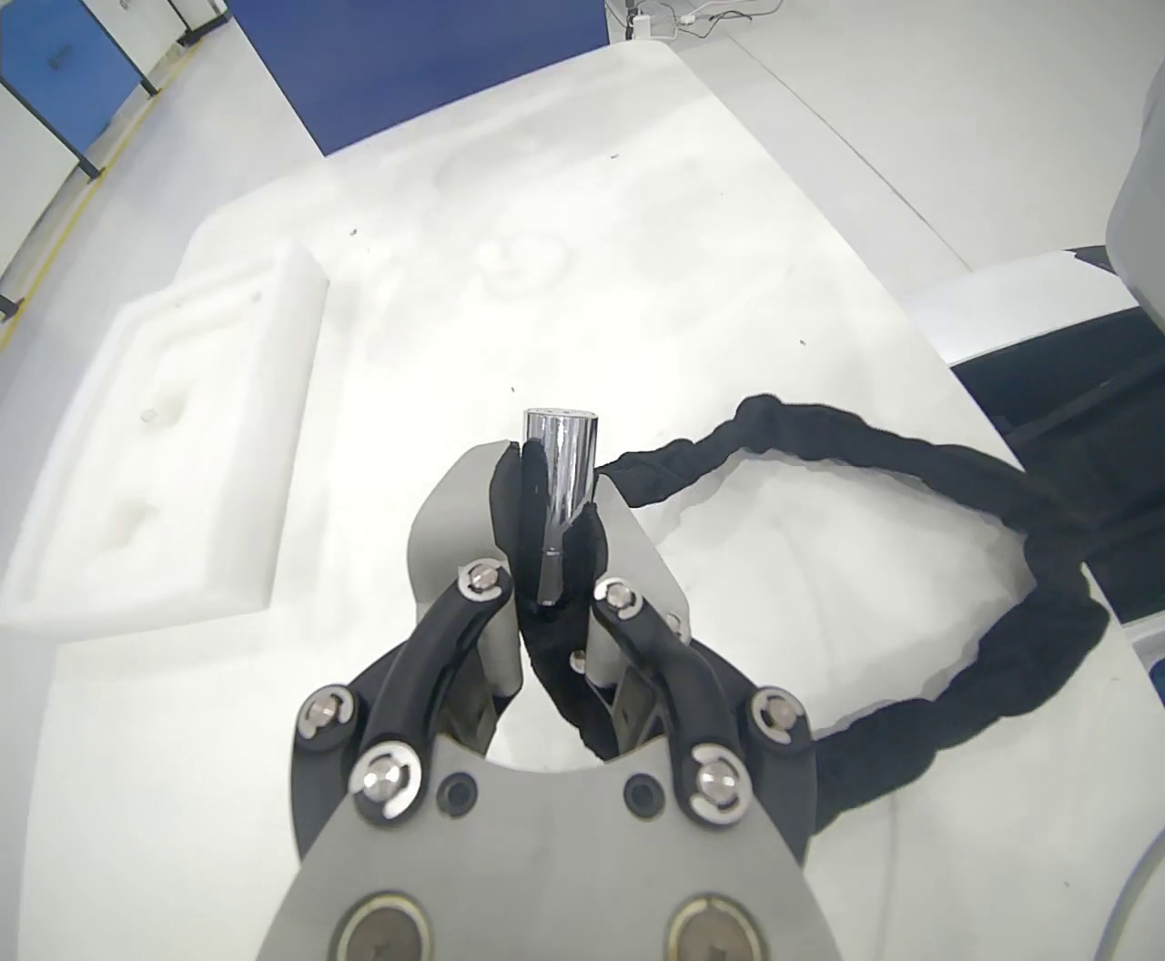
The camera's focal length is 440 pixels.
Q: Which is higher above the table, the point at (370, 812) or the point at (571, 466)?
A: the point at (370, 812)
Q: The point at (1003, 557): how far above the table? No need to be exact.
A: 0 millimeters
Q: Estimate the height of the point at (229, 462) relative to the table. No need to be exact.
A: 41 millimeters
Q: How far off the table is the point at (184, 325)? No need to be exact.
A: 32 millimeters
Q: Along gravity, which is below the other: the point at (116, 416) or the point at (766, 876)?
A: the point at (116, 416)
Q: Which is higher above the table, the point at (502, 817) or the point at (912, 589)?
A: the point at (502, 817)
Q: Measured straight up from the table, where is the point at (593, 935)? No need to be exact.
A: 148 millimeters
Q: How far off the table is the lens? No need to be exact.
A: 212 millimeters
